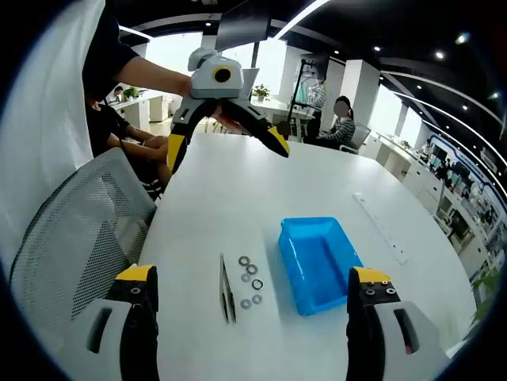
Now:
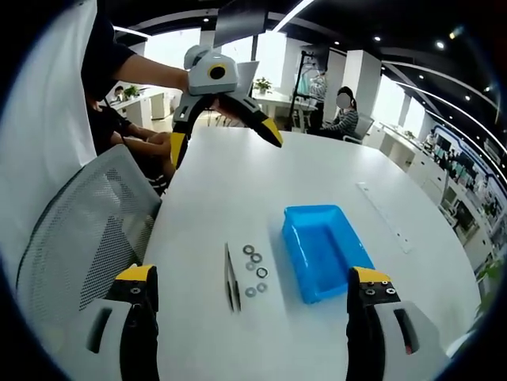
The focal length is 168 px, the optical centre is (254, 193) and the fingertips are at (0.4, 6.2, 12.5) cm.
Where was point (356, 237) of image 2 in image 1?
[353, 249]
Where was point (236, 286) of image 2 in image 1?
[231, 297]
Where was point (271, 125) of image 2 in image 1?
[277, 134]
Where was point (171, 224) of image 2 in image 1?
[166, 230]
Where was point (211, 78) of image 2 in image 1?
[215, 80]
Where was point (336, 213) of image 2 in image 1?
[333, 226]
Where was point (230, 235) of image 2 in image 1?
[226, 245]
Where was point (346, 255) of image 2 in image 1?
[343, 268]
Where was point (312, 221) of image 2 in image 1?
[309, 233]
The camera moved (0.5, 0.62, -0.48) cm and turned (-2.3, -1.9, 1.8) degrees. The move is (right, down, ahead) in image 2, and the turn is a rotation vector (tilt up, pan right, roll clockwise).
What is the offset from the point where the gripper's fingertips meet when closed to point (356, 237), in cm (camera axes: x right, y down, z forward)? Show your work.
In image 1: (353, 249)
Lens distortion: too large to triangulate
Depth ≈ 24.7 cm
Right of the camera ≈ 17.9 cm
Down from the camera ≈ 7.7 cm
From the fingertips = (right, down, depth) - fingertips = (17.9, 7.7, 24.7) - (0.4, 6.2, 12.5) = (17.5, 1.5, 12.2) cm
Between the fingers? no
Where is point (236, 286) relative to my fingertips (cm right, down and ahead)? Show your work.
In image 1: (231, 297)
Lens distortion: too large to triangulate
Depth ≈ 21.8 cm
Right of the camera ≈ -2.6 cm
Down from the camera ≈ 13.6 cm
From the fingertips = (right, down, depth) - fingertips = (-2.6, 13.6, 21.8) - (0.4, 6.2, 12.5) = (-3.0, 7.4, 9.3) cm
Between the fingers? no
